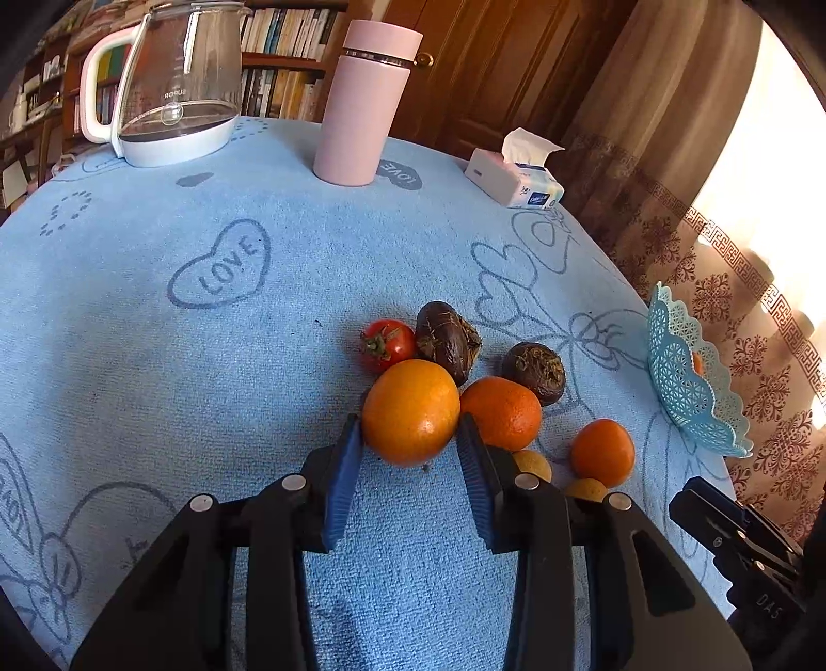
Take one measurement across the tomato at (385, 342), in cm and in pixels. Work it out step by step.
Actual size ~ 2.5 cm
Edges: (363, 353), (413, 330)
Size in pixels = sqrt((413 - 363)**2 + (353 - 330)**2) = 55 px
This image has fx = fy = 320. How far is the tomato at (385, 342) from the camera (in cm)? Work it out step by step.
Depth = focal length * actual size / size in pixels = 320 * 2.5 / 55 = 14.5 cm
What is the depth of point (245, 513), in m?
0.067
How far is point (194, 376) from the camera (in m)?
0.115
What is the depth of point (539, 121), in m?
0.957
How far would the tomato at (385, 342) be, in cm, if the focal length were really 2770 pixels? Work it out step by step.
Depth = focal length * actual size / size in pixels = 2770 * 2.5 / 55 = 125.9 cm
